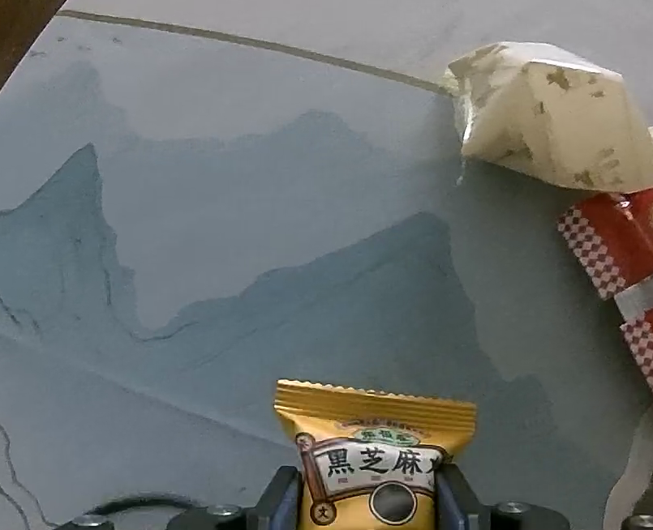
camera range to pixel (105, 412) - 0.198 m
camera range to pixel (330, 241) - 0.212 m
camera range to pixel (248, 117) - 0.229 m
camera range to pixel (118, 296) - 0.211 m
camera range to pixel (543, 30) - 0.237 m
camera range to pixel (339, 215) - 0.215 m
